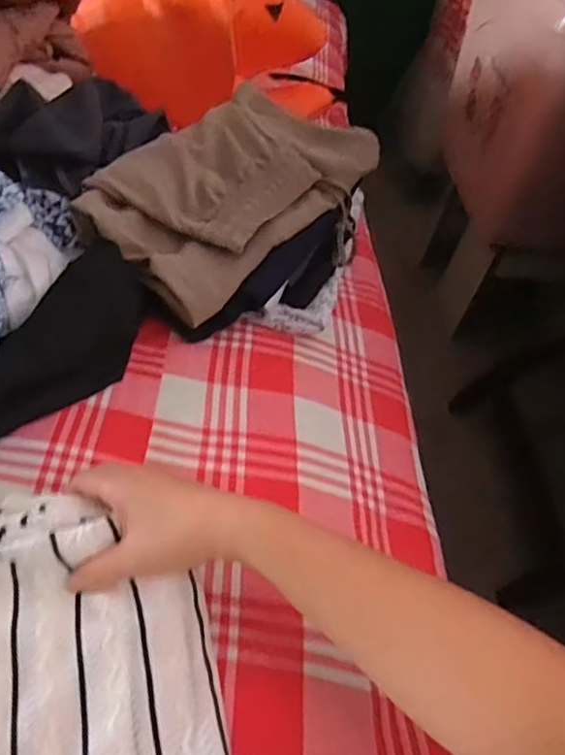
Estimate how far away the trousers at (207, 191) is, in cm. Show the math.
Endpoints: (157, 296), (368, 130)
Physical size ≈ 31.5 cm
Size in pixels = sqrt((368 - 157)^2 + (296 - 130)^2) = 268 px
Focal length ≈ 570 px
Depth = focal length * physical size / size in pixels = 570 * 31.5 / 268 = 67.0 cm
